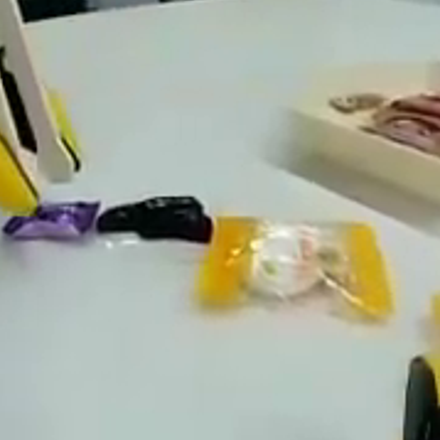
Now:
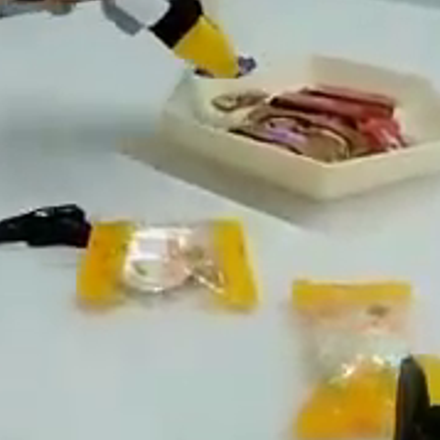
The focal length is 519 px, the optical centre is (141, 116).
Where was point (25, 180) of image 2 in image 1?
[139, 169]
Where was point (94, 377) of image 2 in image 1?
[217, 386]
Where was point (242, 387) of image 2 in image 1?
[380, 404]
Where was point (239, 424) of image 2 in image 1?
out of view
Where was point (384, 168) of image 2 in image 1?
out of view
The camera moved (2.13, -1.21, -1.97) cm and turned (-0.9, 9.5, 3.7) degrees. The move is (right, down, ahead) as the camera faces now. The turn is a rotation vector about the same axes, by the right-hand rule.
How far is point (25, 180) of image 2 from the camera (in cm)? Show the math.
Match in image 1: (139, 169)
Lens distortion: small
Without the rotation = (139, 169) rotated by (0.9, -9.5, -3.7) degrees = (55, 164)
Shift in x = 55 - 25 = 30 px
Pixels from centre = 55 - 141 = -86 px
Depth = (focal length * move right - pixels from centre * move ahead) / shift = (519 * 2.13 - (-86) * (-1.97)) / 30 = (1105.47 - 169.42) / 30 = 936.05 / 30 = 31.2 cm
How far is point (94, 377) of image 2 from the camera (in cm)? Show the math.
Match in image 1: (217, 386)
Lens distortion: too large to triangulate
Depth ≈ 16.8 cm
